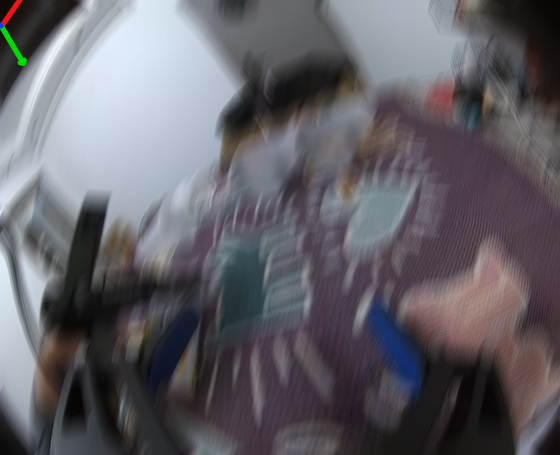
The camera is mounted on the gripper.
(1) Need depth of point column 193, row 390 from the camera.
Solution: around 16.5 cm
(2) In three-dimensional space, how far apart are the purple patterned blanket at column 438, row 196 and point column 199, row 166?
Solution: around 190.7 cm
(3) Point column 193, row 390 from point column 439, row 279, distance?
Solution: around 24.2 cm
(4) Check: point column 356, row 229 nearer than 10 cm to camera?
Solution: no
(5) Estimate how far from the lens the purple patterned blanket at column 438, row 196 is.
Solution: around 17.3 cm
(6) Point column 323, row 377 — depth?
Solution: around 12.9 cm
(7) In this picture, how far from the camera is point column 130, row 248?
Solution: around 213.4 cm
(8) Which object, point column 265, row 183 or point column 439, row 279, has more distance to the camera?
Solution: point column 265, row 183
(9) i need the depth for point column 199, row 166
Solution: around 173.9 cm
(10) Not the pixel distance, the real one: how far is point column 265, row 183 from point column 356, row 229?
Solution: around 16.4 cm
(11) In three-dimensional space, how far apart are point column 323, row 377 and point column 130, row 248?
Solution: around 275.1 cm
